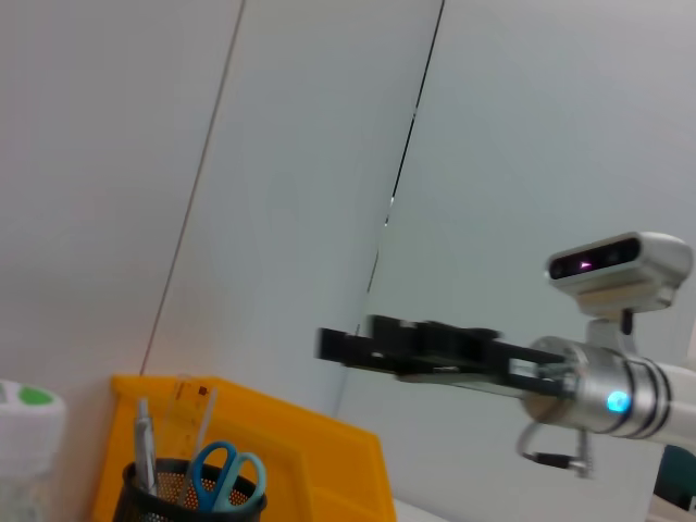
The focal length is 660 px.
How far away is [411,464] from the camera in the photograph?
860mm

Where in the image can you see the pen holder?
(182, 496)

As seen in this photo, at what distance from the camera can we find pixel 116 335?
20.84 inches

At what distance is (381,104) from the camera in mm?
838

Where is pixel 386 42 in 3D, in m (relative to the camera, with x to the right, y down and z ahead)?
(0.056, -0.271, 0.815)

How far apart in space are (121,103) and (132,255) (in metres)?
0.117

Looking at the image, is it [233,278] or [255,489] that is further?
[233,278]

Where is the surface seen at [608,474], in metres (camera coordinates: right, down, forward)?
(0.306, 0.241, 0.764)

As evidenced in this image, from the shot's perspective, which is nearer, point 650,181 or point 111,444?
point 111,444

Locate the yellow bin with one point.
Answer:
[310, 468]

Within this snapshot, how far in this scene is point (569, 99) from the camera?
845 millimetres

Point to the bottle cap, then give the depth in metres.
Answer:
(27, 407), 0.170 metres

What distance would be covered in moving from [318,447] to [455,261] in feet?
1.233

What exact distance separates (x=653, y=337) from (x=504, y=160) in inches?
11.11

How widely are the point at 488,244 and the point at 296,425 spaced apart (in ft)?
1.284

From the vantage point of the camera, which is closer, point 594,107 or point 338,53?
point 338,53

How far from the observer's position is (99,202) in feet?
1.591

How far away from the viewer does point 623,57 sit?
82.5 cm

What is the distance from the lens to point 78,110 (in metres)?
0.453

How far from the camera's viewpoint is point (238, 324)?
0.672 metres
